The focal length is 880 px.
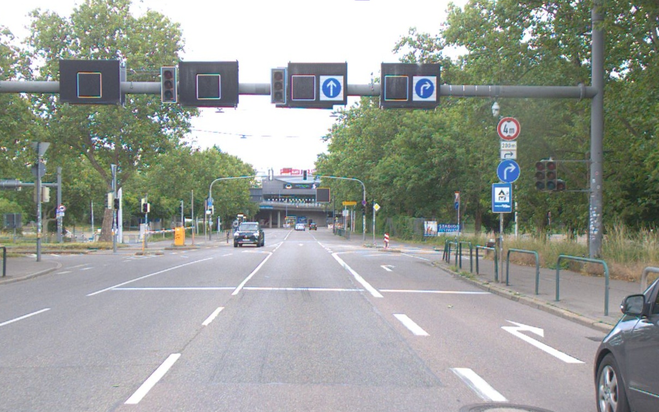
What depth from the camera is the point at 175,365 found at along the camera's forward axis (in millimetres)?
9490

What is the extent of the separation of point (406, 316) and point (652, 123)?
10398 millimetres

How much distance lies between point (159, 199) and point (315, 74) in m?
53.0

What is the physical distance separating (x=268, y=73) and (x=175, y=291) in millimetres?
8980

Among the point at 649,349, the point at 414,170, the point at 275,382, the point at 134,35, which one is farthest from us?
the point at 414,170

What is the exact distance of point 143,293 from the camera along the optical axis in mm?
19656

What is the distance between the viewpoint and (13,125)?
3286cm

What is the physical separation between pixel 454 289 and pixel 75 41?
41.6 m

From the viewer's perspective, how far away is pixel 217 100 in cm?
2674

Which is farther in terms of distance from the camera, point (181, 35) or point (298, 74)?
point (181, 35)

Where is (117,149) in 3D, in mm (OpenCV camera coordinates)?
(-14503, -3670, 60264)

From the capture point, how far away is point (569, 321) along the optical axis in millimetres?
15096

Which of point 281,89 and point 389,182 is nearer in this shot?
point 281,89

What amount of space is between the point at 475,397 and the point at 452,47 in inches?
1274

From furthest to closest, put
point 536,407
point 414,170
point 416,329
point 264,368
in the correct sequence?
point 414,170, point 416,329, point 264,368, point 536,407

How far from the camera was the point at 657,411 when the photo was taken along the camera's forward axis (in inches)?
242

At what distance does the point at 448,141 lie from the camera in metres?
71.9

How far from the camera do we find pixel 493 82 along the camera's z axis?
104ft

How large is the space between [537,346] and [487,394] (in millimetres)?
3654

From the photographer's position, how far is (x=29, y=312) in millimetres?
15563

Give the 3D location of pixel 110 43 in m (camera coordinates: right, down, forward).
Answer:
(-13.88, -9.84, 56.14)

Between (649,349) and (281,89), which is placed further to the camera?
(281,89)

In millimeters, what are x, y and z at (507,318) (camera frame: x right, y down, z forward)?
(3073, 1859, 15316)
